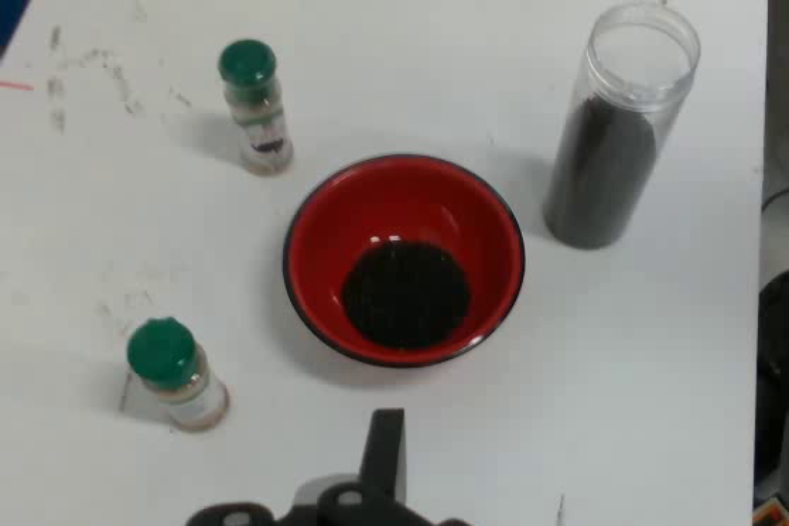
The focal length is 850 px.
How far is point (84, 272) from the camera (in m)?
0.596
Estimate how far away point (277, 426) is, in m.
0.560
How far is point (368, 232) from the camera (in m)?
0.601
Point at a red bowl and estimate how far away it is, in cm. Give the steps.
Position in the image: (424, 193)
Edge pixels: (283, 260), (525, 260)
Size in the image = 525 - 283 = 242 px
Actual size: about 15.4 cm
Depth = focal length * actual size / size in the image = 850 * 15.4 / 242 = 54.1 cm
